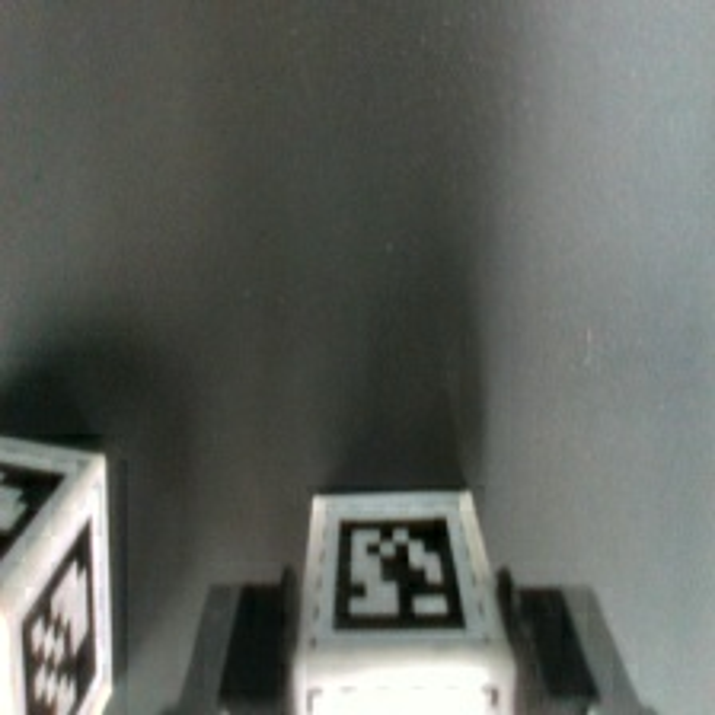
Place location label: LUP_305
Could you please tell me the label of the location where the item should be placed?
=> LUP_305
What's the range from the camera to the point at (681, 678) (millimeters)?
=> approximately 105 millimetres
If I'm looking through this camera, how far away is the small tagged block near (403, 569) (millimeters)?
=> approximately 77 millimetres
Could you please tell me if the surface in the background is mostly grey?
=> Yes, it is
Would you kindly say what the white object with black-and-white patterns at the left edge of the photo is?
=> It is a white cube-like block with black-and-white square markers on its faces.
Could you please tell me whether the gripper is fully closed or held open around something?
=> Held open around something
